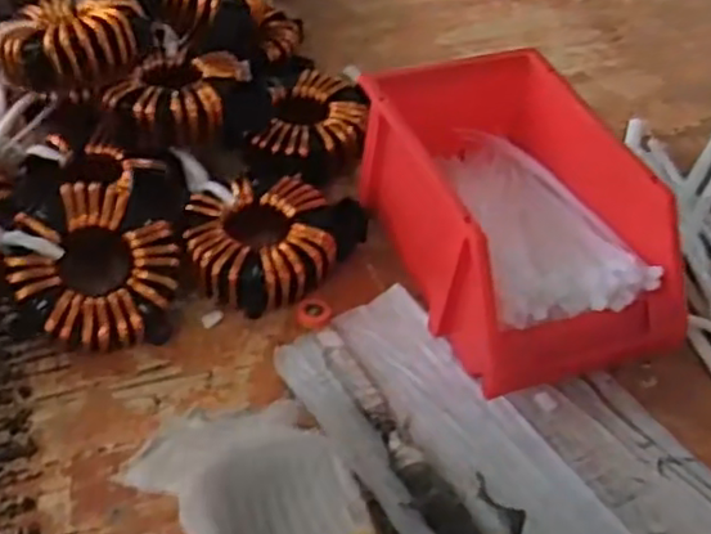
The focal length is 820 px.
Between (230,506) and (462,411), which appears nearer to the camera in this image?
(230,506)

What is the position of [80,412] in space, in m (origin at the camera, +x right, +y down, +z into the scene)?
(-0.185, 0.098, 0.537)

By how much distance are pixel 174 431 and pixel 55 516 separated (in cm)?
10.0

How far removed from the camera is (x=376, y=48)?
90.0 centimetres

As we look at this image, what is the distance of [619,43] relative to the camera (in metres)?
0.970

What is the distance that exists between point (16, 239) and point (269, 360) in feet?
0.634

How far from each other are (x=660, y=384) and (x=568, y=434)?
0.328 ft

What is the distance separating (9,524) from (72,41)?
1.170ft

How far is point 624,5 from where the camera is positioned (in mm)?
1032

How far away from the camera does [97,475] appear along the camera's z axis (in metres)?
0.503

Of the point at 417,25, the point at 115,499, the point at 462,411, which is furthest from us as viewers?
the point at 417,25

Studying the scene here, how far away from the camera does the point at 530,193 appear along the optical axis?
66.8cm

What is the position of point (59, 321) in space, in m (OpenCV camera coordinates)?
(-0.196, 0.036, 0.530)

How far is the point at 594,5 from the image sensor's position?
1025mm

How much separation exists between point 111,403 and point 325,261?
0.613ft

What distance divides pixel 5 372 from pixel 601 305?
16.24 inches

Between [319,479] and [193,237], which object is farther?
[193,237]

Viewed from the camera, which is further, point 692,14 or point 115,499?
point 692,14

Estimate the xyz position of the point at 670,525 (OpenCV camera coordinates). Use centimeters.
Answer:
(19.7, 16.3, 52.5)

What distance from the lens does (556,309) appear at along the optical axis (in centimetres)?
56.5

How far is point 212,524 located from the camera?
0.375m

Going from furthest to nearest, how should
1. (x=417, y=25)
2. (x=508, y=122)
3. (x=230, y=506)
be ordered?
(x=417, y=25) > (x=508, y=122) > (x=230, y=506)

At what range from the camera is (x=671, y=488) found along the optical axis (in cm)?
54.0
